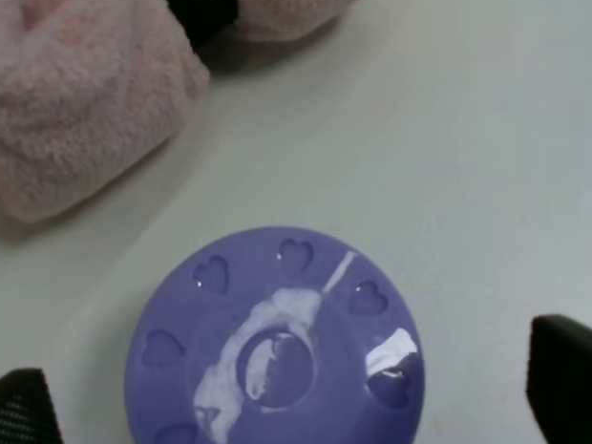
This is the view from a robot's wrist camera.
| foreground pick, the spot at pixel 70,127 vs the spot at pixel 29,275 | The spot at pixel 70,127. |
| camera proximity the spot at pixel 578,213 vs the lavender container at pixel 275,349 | The lavender container at pixel 275,349. |
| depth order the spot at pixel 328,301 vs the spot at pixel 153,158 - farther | The spot at pixel 153,158. |
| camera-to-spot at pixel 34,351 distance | 0.19 metres. |
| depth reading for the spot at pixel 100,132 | 0.16 metres. |
